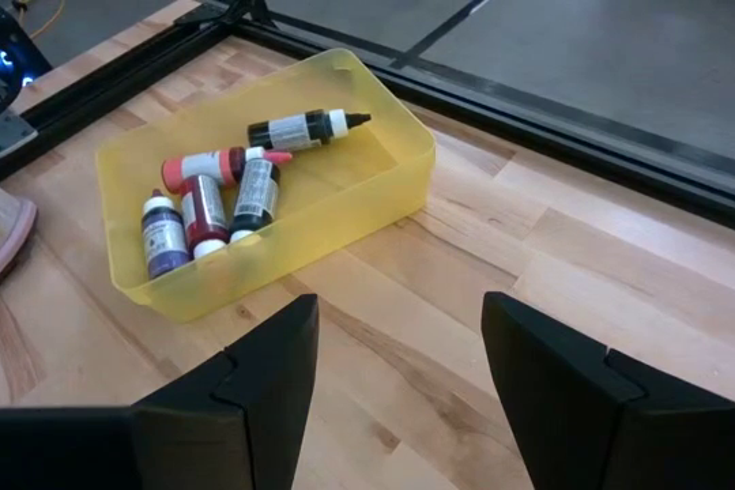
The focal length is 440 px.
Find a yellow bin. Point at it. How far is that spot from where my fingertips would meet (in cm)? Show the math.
Where the fingertips would meet: pixel (409, 317), depth: about 10.9 cm
Yellow bin: pixel (350, 191), depth: about 32.1 cm
Ahead = object depth - fingertip depth = 32.1 - 10.9 = 21.2 cm
Right of the fingertips: about -2.2 cm
Down from the fingertips: about -5.6 cm
Total distance = sqrt(ahead^2 + right^2 + down^2) = sqrt(21.2^2 + (-2.2)^2 + (-5.6)^2) = 22.0 cm
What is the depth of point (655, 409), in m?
0.057
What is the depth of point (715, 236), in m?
0.328
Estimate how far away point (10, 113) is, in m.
0.535
